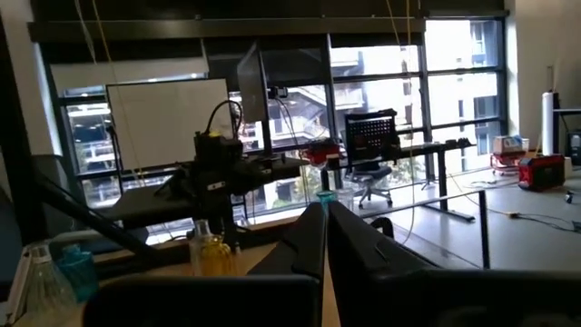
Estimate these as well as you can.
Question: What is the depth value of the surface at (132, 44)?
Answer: roughly 325.8 cm

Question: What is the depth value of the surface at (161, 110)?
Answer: roughly 267.6 cm

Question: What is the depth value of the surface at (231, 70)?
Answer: roughly 355.4 cm

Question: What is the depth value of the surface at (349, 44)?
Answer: roughly 398.8 cm

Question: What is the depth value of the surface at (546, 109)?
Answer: roughly 388.4 cm

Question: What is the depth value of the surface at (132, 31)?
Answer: roughly 320.7 cm

